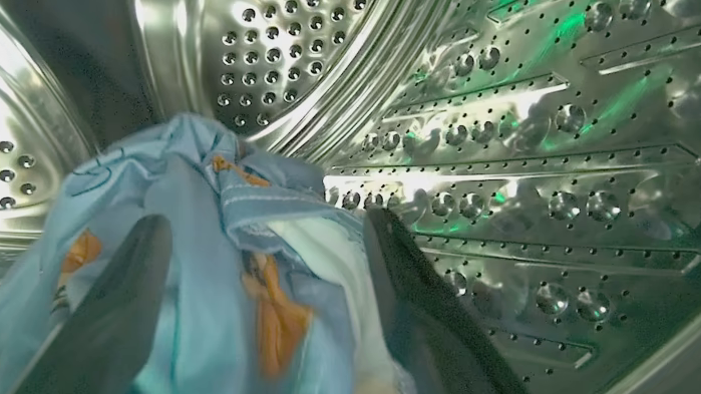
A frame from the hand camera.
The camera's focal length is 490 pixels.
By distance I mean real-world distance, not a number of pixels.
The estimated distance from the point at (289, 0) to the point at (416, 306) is 10.0 inches.
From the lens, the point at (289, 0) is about 11.5 inches away.
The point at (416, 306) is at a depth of 3.3 inches.
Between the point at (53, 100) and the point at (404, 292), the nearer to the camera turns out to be the point at (404, 292).
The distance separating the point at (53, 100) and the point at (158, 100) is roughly 2.4 inches.
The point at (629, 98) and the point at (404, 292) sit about 7.6 inches from each other.
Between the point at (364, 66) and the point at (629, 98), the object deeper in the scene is the point at (364, 66).
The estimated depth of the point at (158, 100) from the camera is 11.4 inches.
